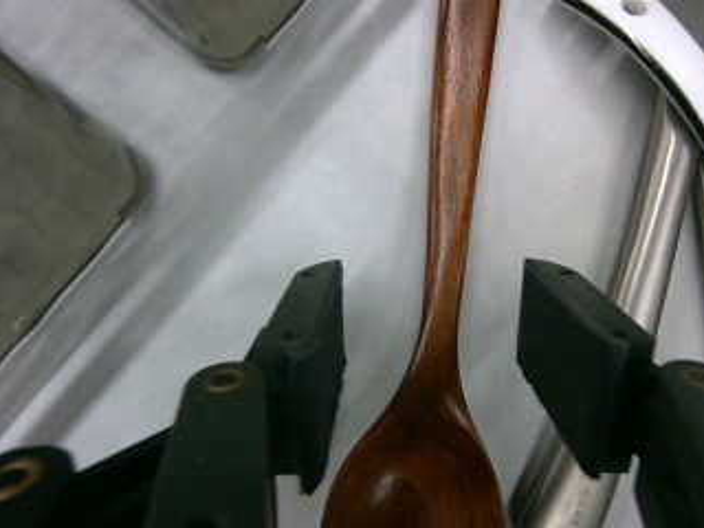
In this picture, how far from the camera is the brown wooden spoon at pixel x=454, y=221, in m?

0.112 m

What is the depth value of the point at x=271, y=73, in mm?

127 mm

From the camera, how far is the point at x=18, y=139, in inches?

3.2 in

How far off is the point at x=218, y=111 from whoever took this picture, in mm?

127 mm

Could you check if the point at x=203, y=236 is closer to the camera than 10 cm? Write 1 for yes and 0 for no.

0

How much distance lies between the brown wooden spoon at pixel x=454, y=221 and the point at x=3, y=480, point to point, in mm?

91 mm

